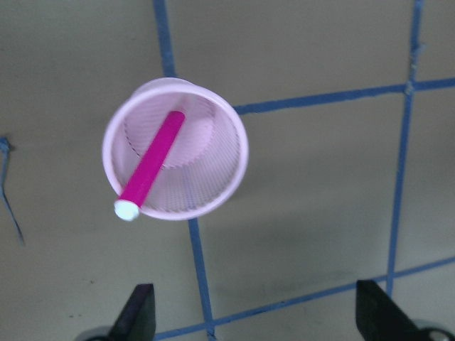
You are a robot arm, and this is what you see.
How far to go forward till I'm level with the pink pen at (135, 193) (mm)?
50mm ahead.
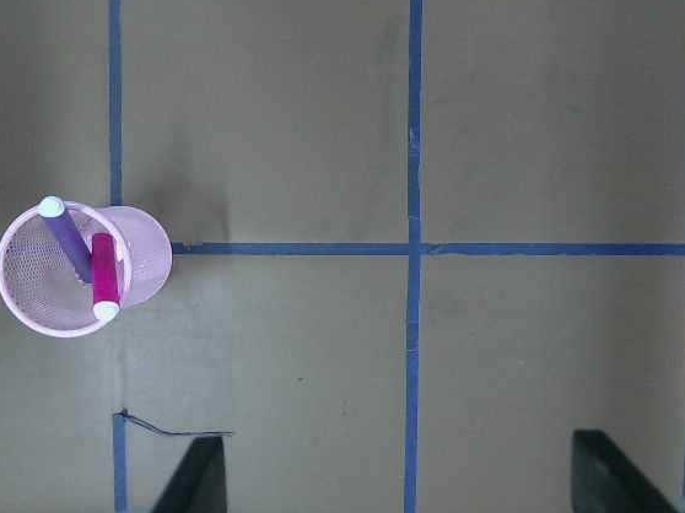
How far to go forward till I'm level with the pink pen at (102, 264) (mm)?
221mm ahead.
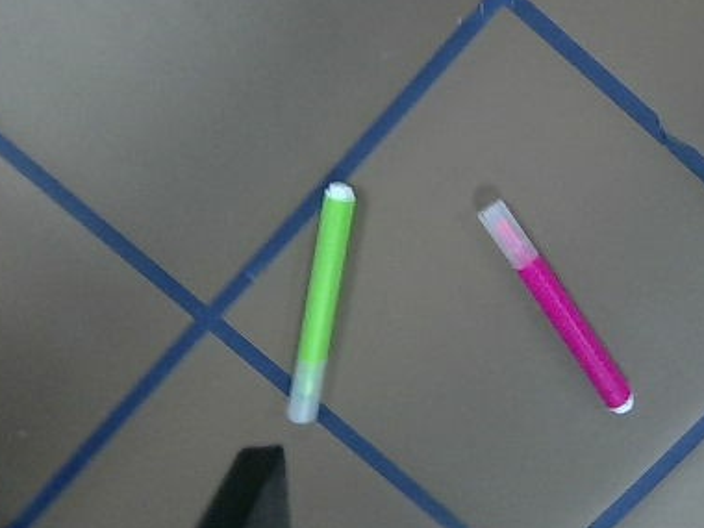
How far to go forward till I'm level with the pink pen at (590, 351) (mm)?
285mm ahead.
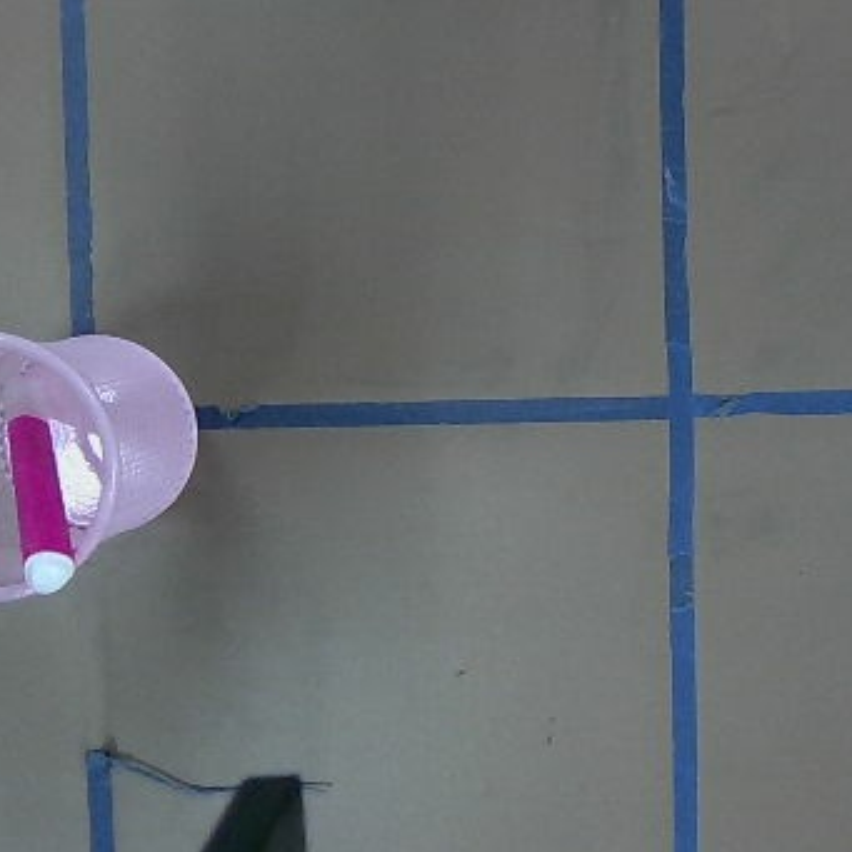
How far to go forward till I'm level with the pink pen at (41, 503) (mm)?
240mm ahead.
